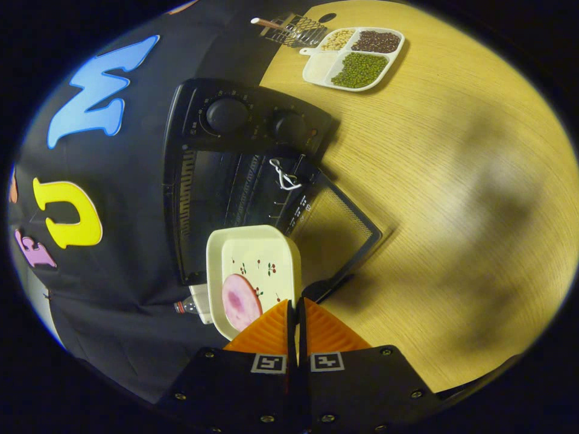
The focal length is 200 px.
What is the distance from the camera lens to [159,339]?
0.777m

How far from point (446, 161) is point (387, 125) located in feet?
0.245

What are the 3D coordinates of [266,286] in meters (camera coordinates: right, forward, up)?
(-0.022, 0.171, -0.074)

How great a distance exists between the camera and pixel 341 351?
0.070 meters

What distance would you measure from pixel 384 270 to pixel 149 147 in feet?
1.928

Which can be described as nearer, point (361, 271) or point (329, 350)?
point (329, 350)

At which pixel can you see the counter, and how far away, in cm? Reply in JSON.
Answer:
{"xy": [449, 199], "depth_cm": 12.4}

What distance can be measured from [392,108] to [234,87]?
15.5cm

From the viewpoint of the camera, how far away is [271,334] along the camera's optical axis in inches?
3.49

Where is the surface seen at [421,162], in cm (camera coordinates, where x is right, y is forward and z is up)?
(12.1, 14.1, 5.8)

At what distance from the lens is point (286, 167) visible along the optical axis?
0.720 ft

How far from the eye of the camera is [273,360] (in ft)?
0.195

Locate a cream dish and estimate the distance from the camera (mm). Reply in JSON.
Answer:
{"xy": [253, 271], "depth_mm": 187}

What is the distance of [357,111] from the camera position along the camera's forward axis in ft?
0.607

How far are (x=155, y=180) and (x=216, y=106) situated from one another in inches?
19.81

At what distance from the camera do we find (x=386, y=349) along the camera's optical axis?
2.27 inches

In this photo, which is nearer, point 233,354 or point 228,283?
point 233,354

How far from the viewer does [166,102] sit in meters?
0.305

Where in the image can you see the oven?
(235,175)

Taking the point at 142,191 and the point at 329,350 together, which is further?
the point at 142,191
